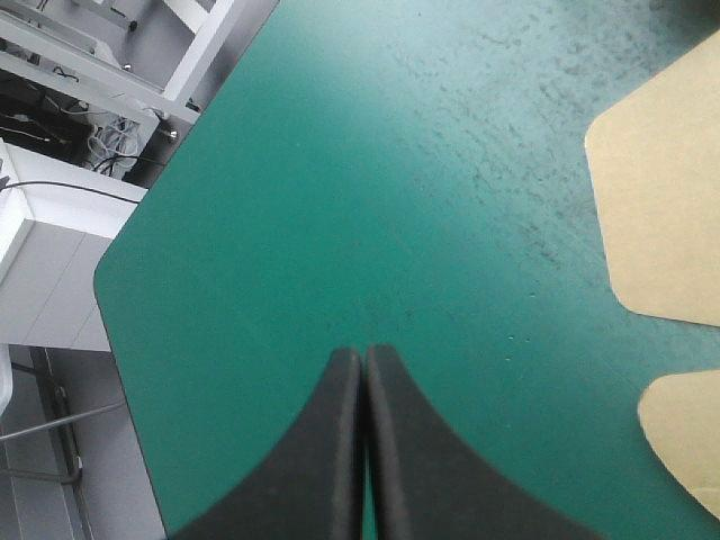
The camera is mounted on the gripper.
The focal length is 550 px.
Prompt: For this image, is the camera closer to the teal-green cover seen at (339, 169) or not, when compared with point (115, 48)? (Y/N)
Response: Y

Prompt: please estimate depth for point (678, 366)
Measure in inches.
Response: About 11.5 inches

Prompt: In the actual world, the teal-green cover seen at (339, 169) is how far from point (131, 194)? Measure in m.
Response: About 1.612 metres

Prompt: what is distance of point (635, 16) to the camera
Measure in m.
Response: About 0.347 metres

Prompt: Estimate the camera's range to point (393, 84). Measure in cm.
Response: About 45.7 centimetres

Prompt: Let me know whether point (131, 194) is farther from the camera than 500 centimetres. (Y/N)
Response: N

